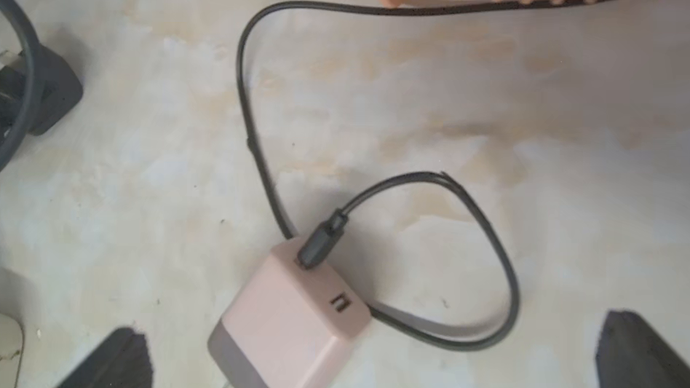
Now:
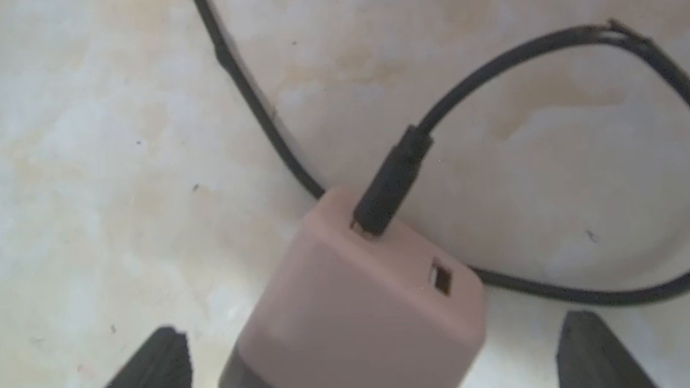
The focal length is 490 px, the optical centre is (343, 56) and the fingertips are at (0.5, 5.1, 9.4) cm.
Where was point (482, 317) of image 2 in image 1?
[359, 331]
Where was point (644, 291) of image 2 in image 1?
[466, 343]
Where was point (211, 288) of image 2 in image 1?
[219, 288]
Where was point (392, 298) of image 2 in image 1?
[306, 307]
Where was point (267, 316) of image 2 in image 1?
[238, 304]
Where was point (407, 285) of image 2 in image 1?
[315, 301]
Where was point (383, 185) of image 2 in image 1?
[316, 241]
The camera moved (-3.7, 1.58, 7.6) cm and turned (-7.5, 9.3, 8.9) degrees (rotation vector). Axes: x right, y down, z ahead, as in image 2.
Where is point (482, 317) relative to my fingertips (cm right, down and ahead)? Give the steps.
Same point in image 1: (359, 331)
Lens distortion: small
Corrected for the turn = (359, 331) rotated by (7.5, -9.3, -8.9) degrees = (316, 253)
Disparity in x = 316 - 482 = -166 px
Pixels from centre = 316 - 343 = -27 px
Depth = (focal length × move right - pixels from centre × move ahead) / disparity = (490 × (-3.7) - (-27) × 7.6) / (-166) = (-1813 - (-205.2)) / (-166) = -1607.8 / (-166) = 9.7 cm
Right of the camera ≈ 2.7 cm
Down from the camera ≈ 4.8 cm
From the fingertips = (right, down, depth) - fingertips = (2.7, 4.8, 9.7) - (0.5, 5.1, 9.4) = (2.2, -0.3, 0.3) cm
Would the fingertips close on that exact spot? maybe
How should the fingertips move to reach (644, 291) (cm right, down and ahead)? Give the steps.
Same point in image 1: (466, 343)
Lens distortion: small
Corrected for the turn = (466, 343) rotated by (7.5, -9.3, -8.9) degrees = (413, 241)
Disparity in x = 413 - 644 = -231 px
Pixels from centre = 413 - 343 = 70 px
Depth = (focal length × move right - pixels from centre × move ahead) / disparity = (490 × (-3.7) - 70 × 7.6) / (-231) = (-1813 - 532) / (-231) = -2345 / (-231) = 10.2 cm
Right of the camera ≈ 6.3 cm
Down from the camera ≈ 4.5 cm
From the fingertips = (right, down, depth) - fingertips = (6.3, 4.5, 10.2) - (0.5, 5.1, 9.4) = (5.8, -0.6, 0.8) cm
Would the fingertips close on that exact spot? no
